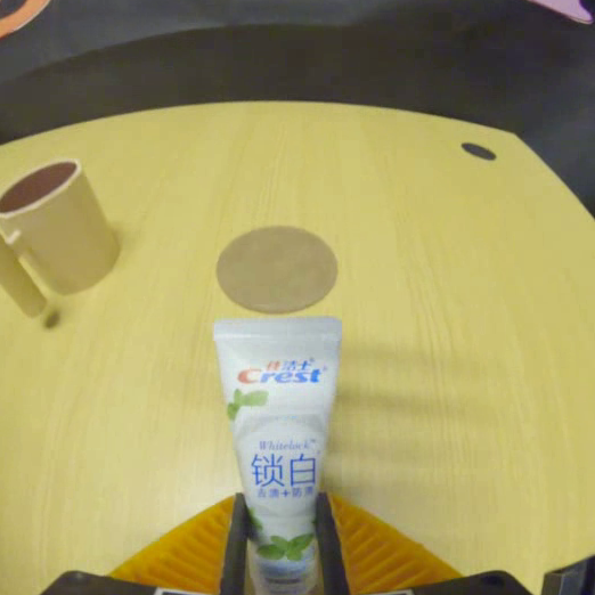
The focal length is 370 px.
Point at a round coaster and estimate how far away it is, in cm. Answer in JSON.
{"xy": [277, 270], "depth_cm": 26.7}
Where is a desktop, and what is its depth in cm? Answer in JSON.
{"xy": [492, 377], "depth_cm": 21.9}
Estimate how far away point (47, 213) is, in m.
0.184
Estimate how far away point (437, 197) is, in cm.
32.9
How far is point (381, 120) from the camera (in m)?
0.446
